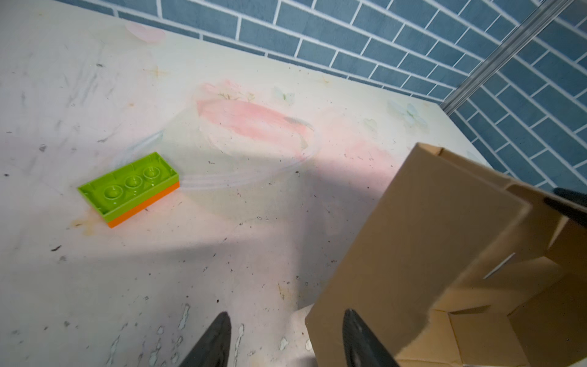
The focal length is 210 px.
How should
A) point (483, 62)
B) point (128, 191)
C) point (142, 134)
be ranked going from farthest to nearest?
point (483, 62) > point (142, 134) > point (128, 191)

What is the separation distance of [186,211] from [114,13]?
361 millimetres

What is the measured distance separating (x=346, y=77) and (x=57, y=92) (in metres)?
0.537

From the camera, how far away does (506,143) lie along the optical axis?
59.4 cm

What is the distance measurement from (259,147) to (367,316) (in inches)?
8.96

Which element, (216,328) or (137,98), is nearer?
(216,328)

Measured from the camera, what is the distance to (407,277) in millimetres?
96

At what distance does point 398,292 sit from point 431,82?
0.740 meters

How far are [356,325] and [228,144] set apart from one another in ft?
0.794

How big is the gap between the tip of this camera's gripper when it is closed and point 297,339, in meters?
0.106

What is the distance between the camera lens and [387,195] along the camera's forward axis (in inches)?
4.37

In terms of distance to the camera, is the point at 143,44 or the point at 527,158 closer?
the point at 143,44

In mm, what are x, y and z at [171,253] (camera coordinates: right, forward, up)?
(-99, 180, -43)

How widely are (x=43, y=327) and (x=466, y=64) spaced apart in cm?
93.3

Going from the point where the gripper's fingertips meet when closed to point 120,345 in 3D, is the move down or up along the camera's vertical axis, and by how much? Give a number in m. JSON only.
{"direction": "down", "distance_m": 0.041}

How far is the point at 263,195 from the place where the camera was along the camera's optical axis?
24.6 cm

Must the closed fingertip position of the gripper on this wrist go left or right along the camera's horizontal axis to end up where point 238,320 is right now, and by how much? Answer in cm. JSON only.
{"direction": "left", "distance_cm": 3.8}

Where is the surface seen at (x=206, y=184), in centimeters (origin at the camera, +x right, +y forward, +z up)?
(-8.7, 22.7, 1.6)

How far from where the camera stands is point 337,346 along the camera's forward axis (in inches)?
5.45

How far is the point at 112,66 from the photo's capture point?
0.269 meters

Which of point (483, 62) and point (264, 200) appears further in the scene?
point (483, 62)

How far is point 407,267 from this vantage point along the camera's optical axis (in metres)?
0.097

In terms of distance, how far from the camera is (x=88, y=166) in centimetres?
19.4

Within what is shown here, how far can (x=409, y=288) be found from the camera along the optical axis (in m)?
0.095

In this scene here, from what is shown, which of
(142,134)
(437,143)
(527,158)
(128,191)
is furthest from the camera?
(527,158)

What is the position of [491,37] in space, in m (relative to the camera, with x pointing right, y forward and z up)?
(0.542, 0.544, 0.400)

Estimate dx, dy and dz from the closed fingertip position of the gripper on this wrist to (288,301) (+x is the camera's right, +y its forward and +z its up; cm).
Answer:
(0.3, 9.9, -3.7)
